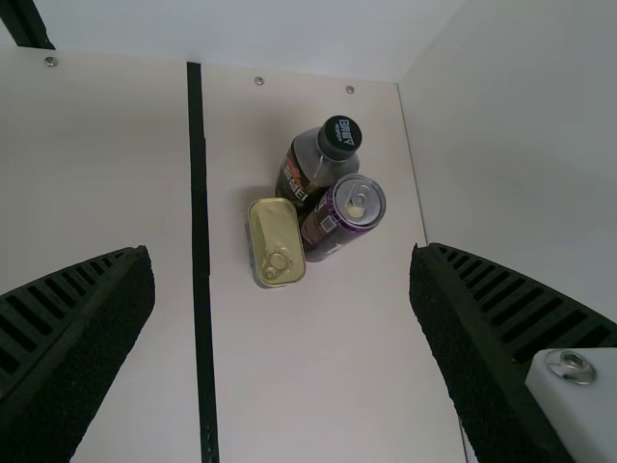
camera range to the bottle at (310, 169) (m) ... 0.380
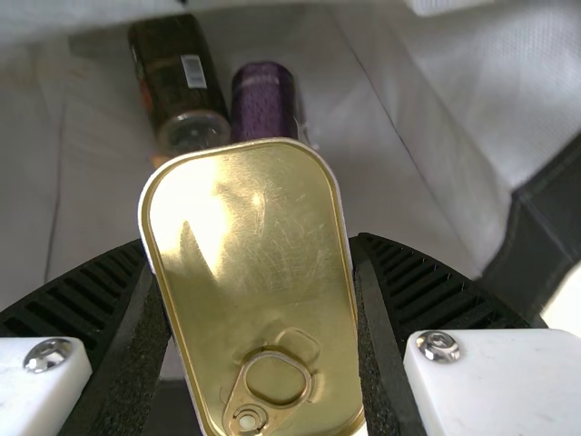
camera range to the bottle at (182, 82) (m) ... 0.282
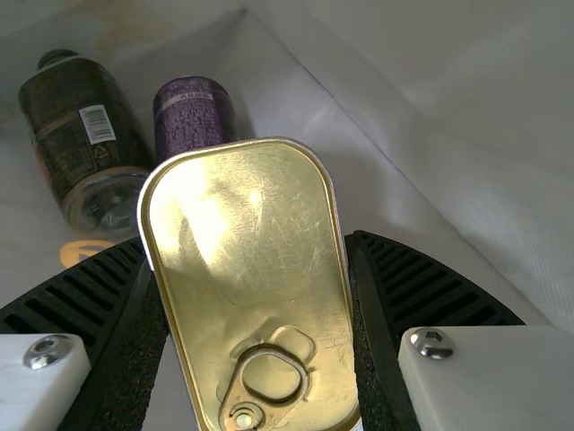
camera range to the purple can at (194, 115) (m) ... 0.217
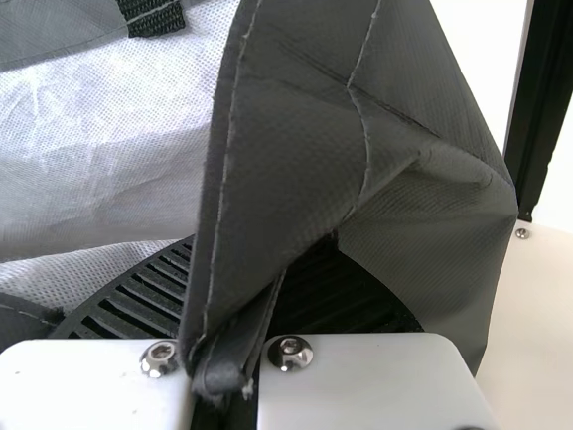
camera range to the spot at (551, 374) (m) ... 0.348
